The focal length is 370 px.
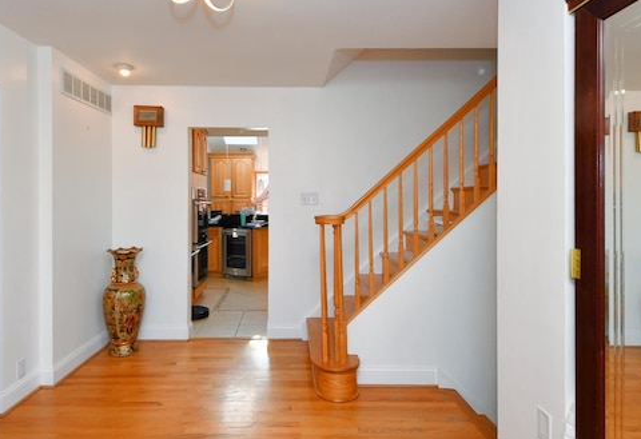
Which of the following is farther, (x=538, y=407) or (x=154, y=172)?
(x=154, y=172)

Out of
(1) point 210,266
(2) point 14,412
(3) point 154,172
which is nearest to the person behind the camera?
(2) point 14,412

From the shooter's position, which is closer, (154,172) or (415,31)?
(415,31)

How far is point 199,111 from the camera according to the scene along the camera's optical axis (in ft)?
11.4

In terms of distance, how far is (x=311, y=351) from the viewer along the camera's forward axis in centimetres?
284

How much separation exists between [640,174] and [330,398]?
2.06m

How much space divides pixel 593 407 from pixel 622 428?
0.09m

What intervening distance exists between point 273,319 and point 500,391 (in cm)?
221

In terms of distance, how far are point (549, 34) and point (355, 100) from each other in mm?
2260

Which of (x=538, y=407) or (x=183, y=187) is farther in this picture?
(x=183, y=187)

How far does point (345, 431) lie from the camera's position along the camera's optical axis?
7.23 ft

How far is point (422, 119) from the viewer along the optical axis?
3.65m

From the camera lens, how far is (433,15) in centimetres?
221

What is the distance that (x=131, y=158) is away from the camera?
11.2 feet

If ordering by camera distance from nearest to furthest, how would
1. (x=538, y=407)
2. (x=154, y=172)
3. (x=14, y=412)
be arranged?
(x=538, y=407)
(x=14, y=412)
(x=154, y=172)

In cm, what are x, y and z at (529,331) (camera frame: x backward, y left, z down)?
(-160, -84, 45)

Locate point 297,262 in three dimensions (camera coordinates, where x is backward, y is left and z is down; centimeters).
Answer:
(-361, 24, 40)

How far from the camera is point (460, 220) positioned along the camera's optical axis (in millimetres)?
2731

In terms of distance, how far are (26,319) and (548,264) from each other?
304 centimetres

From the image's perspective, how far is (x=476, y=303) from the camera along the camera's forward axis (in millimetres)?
2759

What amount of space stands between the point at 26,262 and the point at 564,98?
3.12m

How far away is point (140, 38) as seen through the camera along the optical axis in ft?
7.75

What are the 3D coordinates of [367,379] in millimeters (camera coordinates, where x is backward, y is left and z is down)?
(-2762, -326, 1140)
